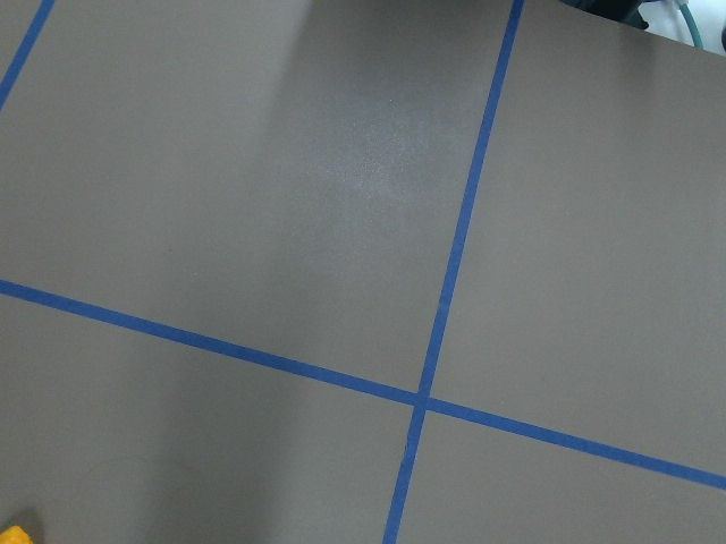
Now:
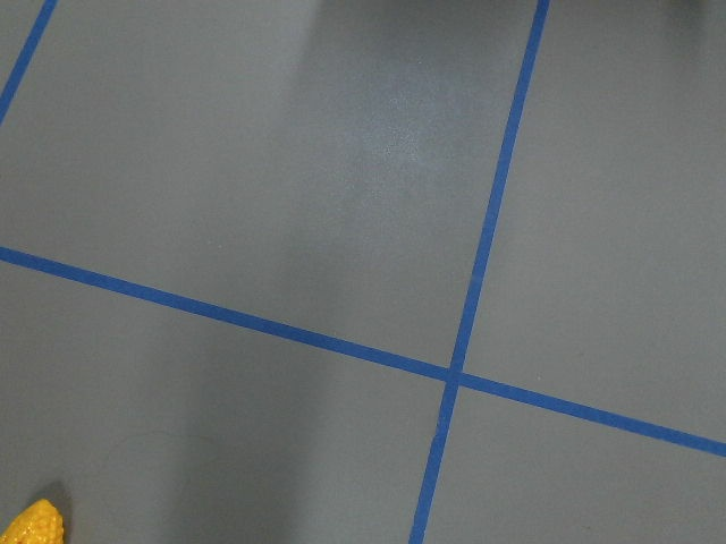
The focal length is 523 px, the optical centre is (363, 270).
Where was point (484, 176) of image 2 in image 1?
[451, 208]
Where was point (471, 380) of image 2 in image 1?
[438, 404]
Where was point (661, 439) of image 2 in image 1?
[618, 460]
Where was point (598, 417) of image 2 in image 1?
[558, 439]
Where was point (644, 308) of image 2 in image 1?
[601, 335]
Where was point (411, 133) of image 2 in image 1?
[382, 166]
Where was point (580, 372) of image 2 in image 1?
[541, 396]
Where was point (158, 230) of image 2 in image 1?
[135, 258]
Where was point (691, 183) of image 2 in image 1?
[644, 216]
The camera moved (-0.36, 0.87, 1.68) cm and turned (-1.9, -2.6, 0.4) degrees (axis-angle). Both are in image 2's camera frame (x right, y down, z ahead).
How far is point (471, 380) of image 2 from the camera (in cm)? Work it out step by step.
Same point in image 1: (438, 404)
Lens distortion: small
Without the rotation = (438, 404) rotated by (1.9, 2.6, -0.4) degrees = (463, 386)
Disparity in x = 463 - 471 = -8 px, too small to triangulate
Depth ≈ 40.2 cm
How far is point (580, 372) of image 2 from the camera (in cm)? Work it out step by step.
Same point in image 1: (541, 396)
Lens distortion: small
Without the rotation = (541, 396) rotated by (1.9, 2.6, -0.4) degrees = (567, 378)
Disparity in x = 567 - 580 = -13 px
Pixels from centre = 567 - 363 = 204 px
Depth = (focal length * move right - pixels from centre * move ahead) / disparity = (523 * (-0.36) - 204 * 1.68) / (-13) = (-188.28 - 342.72) / (-13) = -531 / (-13) = 40.8 cm
